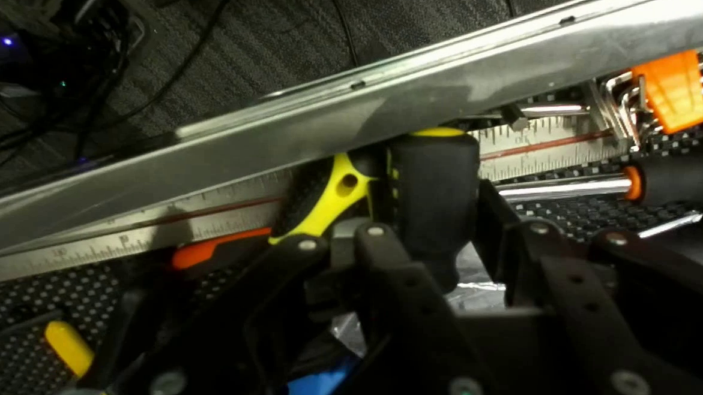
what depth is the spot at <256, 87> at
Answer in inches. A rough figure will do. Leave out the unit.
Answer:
38
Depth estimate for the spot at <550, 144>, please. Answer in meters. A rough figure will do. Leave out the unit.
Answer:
0.24
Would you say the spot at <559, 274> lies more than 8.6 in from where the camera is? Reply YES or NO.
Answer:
NO
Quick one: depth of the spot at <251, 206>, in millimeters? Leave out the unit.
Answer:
239
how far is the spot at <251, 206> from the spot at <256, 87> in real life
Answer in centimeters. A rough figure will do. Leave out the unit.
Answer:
78
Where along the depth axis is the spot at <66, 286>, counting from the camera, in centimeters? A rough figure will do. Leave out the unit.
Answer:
27
